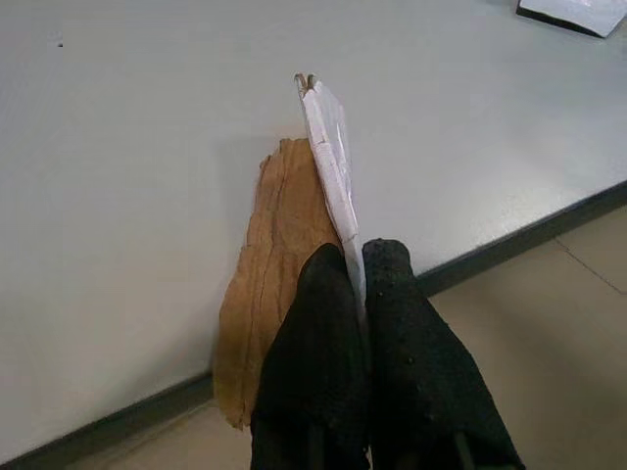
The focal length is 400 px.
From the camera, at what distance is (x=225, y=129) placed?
16.2cm

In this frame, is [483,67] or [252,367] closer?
[252,367]

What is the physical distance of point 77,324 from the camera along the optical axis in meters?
0.120

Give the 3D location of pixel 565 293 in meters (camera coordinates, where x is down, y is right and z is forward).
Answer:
(0.122, 0.535, 0.852)

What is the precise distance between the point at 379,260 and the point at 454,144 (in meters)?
0.086

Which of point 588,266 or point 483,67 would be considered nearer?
point 483,67

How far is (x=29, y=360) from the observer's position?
0.377 feet

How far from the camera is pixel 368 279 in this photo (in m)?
0.079

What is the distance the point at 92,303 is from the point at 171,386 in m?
0.040

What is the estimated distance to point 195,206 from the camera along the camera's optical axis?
14.1 centimetres

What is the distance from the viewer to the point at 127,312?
0.394ft

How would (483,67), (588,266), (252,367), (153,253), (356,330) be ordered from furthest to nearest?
1. (588,266)
2. (483,67)
3. (153,253)
4. (252,367)
5. (356,330)

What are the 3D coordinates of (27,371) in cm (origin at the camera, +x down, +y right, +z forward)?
(3.8, -8.2, 11.3)

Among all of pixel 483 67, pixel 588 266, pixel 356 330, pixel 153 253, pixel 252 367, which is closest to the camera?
pixel 356 330

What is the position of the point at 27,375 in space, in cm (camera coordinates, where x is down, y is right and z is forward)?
(3.9, -8.1, 11.3)

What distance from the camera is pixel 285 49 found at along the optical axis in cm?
19.4

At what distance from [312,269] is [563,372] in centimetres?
89.7

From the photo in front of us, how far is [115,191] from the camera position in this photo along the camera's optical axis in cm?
15.0

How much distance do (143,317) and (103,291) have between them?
0.061ft

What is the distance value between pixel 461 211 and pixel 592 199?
0.145 feet

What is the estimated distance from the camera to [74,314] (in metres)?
0.122

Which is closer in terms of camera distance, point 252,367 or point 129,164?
point 252,367

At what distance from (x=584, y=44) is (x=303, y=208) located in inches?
6.08
